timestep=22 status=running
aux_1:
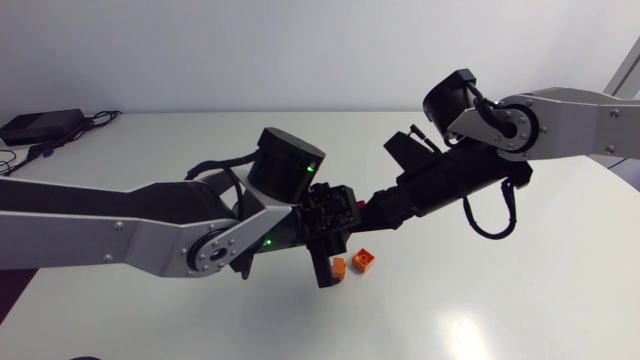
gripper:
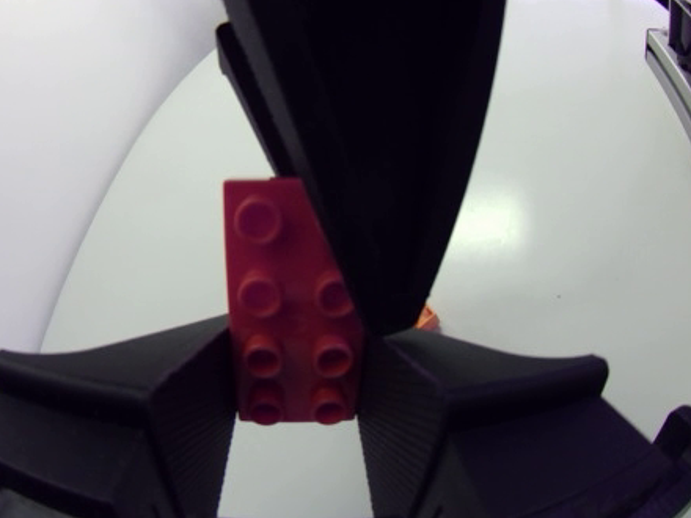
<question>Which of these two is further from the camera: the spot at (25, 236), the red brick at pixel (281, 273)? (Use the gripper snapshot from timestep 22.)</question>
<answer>spot at (25, 236)</answer>
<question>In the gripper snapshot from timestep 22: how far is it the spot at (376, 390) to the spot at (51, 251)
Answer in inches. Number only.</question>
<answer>26.5</answer>
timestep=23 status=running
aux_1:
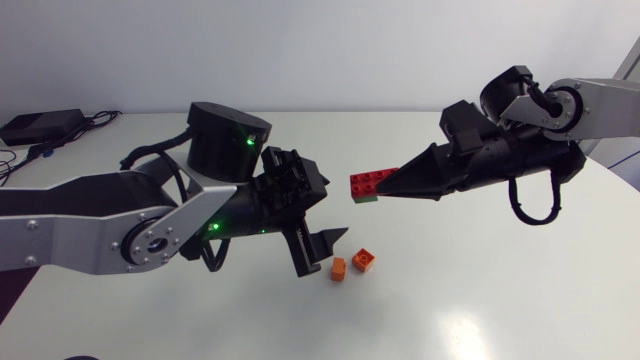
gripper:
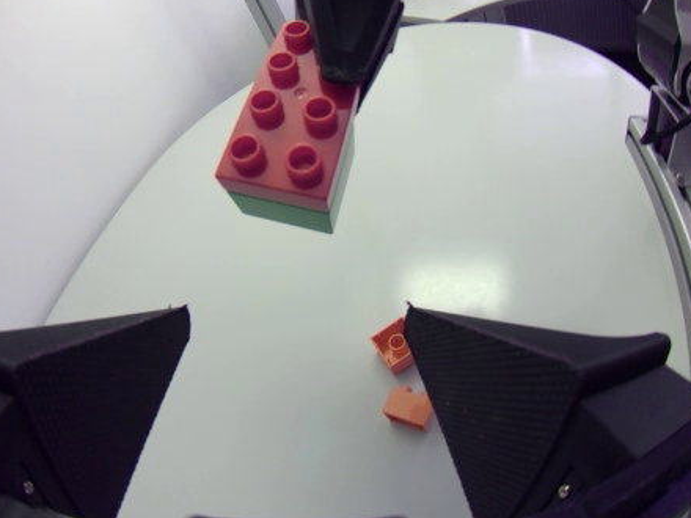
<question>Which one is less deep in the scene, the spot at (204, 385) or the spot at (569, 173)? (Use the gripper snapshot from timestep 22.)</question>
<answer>spot at (204, 385)</answer>
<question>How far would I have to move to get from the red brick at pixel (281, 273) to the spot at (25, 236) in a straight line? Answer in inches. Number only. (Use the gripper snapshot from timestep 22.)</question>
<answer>25.4</answer>
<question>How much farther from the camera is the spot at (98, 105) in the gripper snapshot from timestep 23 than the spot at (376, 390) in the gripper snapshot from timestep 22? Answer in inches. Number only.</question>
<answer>18.9</answer>
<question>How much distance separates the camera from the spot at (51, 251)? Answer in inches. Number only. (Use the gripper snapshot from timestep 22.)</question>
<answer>19.1</answer>
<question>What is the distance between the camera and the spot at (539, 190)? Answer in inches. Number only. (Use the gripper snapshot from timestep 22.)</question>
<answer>9.4</answer>
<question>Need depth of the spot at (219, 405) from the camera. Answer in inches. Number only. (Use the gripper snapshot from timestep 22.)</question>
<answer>2.9</answer>
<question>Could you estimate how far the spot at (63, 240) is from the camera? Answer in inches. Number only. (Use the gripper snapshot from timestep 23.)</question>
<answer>20.4</answer>
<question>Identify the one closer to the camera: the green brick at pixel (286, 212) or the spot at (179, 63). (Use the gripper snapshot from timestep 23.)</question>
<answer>green brick at pixel (286, 212)</answer>
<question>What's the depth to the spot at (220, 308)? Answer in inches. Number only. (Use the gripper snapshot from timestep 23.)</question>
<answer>14.6</answer>
